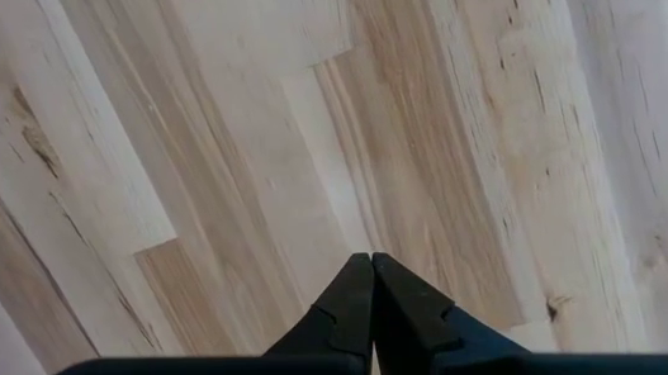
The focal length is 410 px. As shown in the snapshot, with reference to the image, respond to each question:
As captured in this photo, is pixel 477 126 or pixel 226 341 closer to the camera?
pixel 477 126

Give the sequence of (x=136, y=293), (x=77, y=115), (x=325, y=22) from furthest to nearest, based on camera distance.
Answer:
(x=136, y=293) → (x=77, y=115) → (x=325, y=22)

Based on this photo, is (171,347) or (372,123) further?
(171,347)

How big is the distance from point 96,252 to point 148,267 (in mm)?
32

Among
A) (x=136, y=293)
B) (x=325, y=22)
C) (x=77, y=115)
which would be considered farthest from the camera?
(x=136, y=293)

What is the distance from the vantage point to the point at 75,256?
241 mm

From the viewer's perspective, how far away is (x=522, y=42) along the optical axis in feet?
0.625

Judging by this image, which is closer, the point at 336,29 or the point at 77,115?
the point at 336,29

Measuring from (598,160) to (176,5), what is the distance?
0.719ft

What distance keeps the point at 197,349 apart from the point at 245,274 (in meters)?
0.062

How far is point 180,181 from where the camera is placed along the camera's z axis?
0.732 ft

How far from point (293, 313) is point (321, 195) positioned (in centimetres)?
7.4

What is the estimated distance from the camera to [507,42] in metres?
0.191

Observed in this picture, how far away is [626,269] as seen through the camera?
8.32 inches

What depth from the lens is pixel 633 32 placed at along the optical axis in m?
0.185

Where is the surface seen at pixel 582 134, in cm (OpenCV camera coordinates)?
(12.0, -2.5, 19.7)

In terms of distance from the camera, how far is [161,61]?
0.208 metres

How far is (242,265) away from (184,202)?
4.8 centimetres

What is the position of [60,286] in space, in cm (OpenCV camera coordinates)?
(-16.8, 6.1, 24.7)

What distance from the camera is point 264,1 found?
0.646 feet

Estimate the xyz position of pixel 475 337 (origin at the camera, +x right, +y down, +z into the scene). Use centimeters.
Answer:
(2.2, 2.3, 6.2)

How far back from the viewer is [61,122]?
22.1cm

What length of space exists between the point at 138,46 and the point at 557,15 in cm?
20.0
